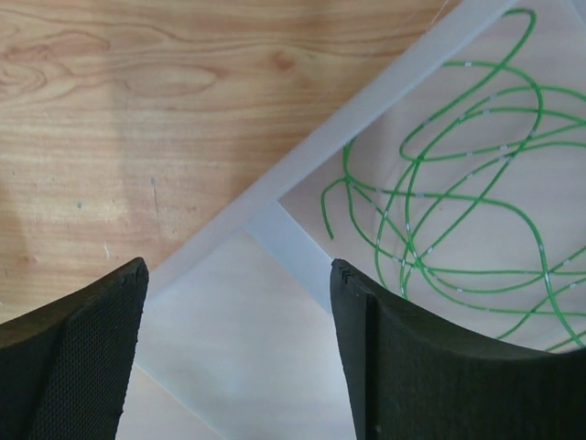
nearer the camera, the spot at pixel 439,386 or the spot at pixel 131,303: The spot at pixel 439,386.
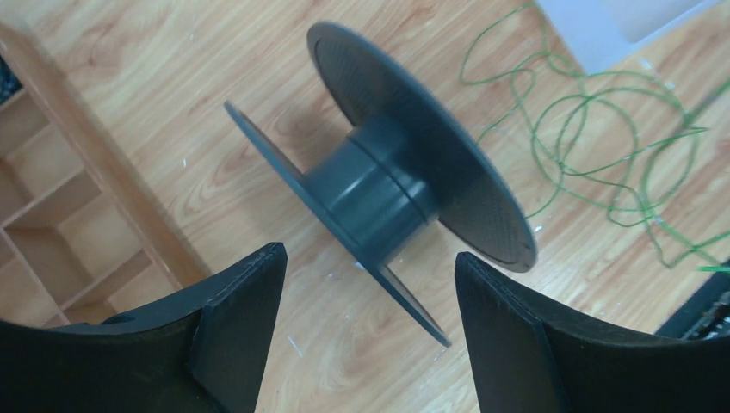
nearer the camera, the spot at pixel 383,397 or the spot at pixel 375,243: The spot at pixel 375,243.
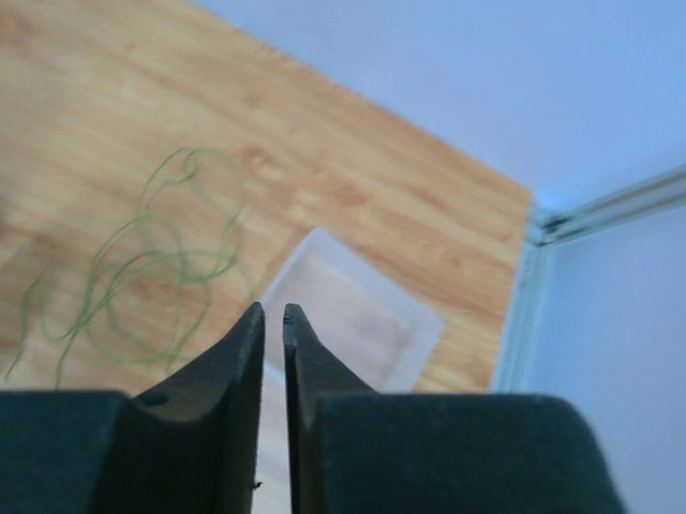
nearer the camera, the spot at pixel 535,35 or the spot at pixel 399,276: The spot at pixel 535,35.
